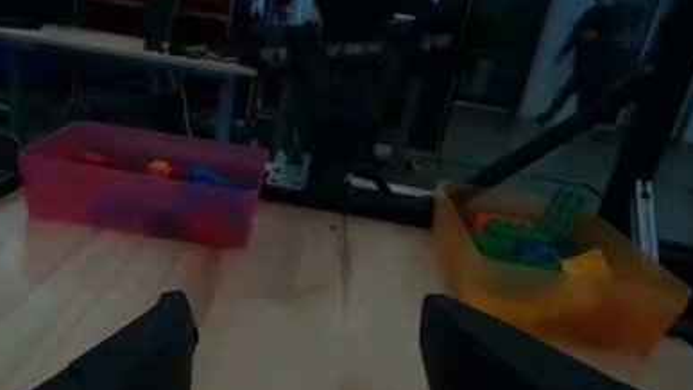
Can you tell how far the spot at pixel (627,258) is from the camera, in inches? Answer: 24.7 inches, roughly.
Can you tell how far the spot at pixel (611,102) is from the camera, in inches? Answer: 29.3 inches, roughly.
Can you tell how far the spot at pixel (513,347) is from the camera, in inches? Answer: 3.3 inches, roughly.
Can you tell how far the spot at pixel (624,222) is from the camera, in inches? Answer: 29.9 inches, roughly.
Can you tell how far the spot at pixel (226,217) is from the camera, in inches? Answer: 22.8 inches, roughly.
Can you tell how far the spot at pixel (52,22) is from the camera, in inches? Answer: 135.8 inches, roughly.
